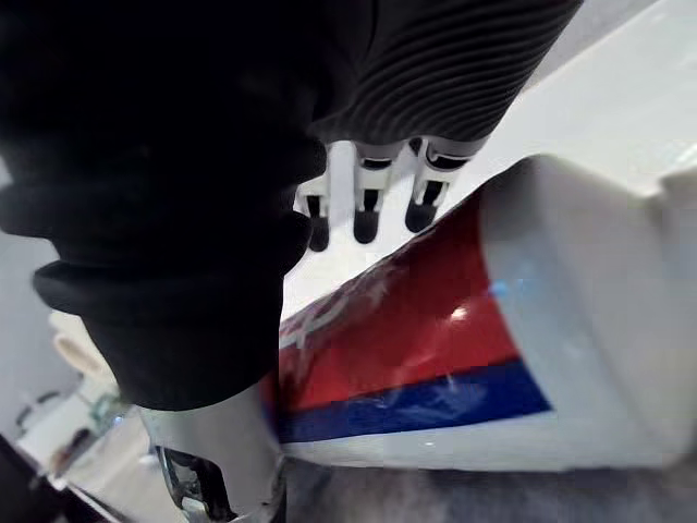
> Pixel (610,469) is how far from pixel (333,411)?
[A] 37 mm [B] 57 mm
[B] 57 mm
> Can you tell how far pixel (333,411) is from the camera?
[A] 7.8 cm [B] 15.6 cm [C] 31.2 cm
[A] 7.8 cm
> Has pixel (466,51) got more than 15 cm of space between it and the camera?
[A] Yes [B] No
[B] No
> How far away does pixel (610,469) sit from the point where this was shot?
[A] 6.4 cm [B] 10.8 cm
[A] 6.4 cm
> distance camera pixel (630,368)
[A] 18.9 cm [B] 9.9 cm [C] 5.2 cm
[C] 5.2 cm
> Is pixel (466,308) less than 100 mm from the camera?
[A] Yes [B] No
[A] Yes
